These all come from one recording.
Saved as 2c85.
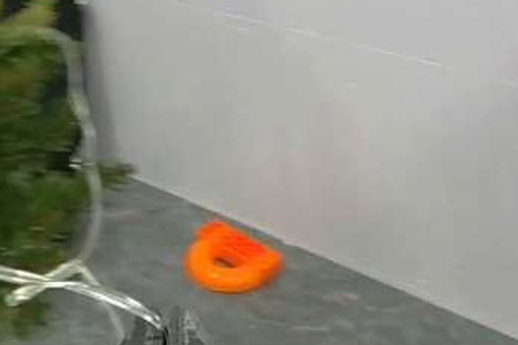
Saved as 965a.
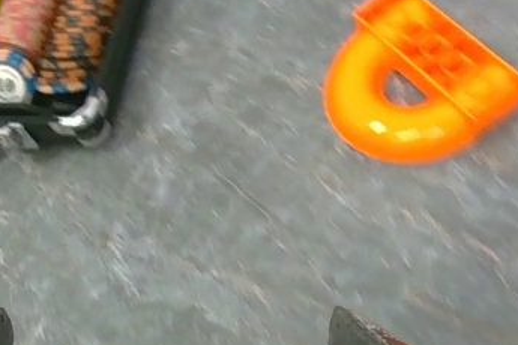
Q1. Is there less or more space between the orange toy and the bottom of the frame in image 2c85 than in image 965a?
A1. less

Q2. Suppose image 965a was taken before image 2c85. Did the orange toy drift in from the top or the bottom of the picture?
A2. the top

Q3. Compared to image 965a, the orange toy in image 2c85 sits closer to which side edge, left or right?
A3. left

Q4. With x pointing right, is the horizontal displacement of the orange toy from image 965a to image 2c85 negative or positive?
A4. negative

